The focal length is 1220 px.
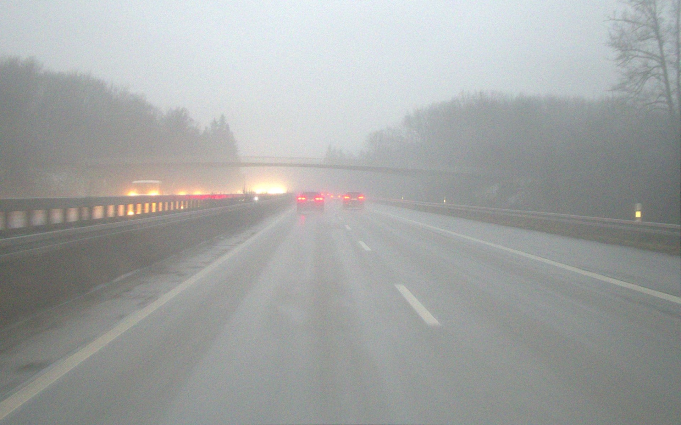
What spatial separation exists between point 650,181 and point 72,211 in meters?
20.9

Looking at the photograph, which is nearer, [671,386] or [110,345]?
[671,386]

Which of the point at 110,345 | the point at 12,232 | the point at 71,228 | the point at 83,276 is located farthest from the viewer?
the point at 71,228

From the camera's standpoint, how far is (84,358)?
35.8 feet

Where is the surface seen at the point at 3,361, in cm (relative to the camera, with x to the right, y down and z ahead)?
(-295, 135, 1071)

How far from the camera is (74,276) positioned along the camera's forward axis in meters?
15.7

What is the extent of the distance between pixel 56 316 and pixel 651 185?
86.0ft

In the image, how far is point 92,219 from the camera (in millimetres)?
22500

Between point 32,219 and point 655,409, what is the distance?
12.3m

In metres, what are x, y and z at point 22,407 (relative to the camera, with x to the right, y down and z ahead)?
(-2.20, 1.38, 8.47)

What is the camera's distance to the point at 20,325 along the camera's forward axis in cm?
1254

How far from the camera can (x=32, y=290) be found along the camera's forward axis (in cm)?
1370

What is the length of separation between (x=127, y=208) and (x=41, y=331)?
13.6m

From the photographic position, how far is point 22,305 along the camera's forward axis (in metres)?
13.3

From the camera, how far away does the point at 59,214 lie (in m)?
19.9

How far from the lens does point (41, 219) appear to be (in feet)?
60.7

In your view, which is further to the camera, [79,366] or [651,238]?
[651,238]

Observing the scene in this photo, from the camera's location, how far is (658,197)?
36.6m

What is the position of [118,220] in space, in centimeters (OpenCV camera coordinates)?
(-459, 25, 2535)

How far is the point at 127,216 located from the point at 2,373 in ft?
54.8

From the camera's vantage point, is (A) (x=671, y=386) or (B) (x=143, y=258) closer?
(A) (x=671, y=386)

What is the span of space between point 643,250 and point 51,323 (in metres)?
26.6

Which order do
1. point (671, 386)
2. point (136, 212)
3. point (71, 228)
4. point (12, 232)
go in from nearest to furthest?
point (671, 386)
point (12, 232)
point (71, 228)
point (136, 212)
